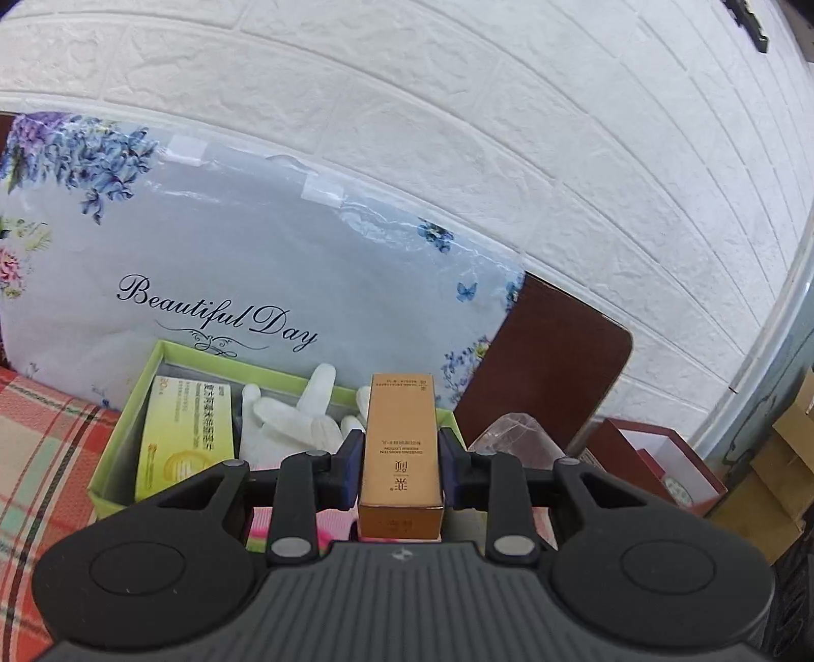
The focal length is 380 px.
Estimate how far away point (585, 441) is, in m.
0.500
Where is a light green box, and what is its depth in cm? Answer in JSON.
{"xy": [111, 486], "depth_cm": 16.0}
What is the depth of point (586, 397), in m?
0.422
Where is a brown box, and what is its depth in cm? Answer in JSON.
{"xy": [400, 499], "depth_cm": 10.9}
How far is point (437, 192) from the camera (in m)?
0.285
